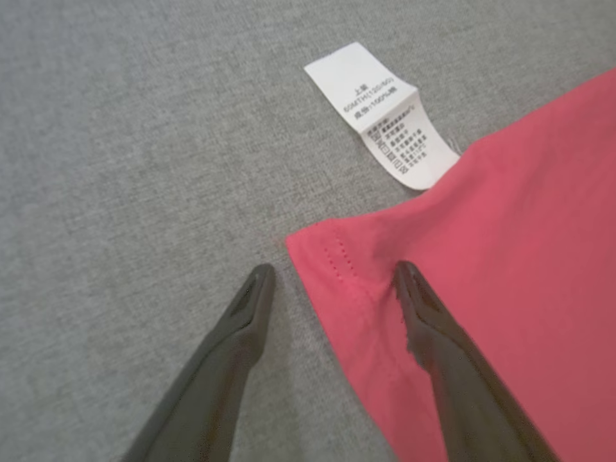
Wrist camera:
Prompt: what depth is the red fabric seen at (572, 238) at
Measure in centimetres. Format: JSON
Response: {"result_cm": 12.0}

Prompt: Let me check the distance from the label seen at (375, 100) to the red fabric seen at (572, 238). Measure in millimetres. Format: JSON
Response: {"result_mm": 93}

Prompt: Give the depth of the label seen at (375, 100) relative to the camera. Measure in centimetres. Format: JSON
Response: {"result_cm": 11.3}

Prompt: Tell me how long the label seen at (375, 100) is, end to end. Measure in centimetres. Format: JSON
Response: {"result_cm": 6.0}

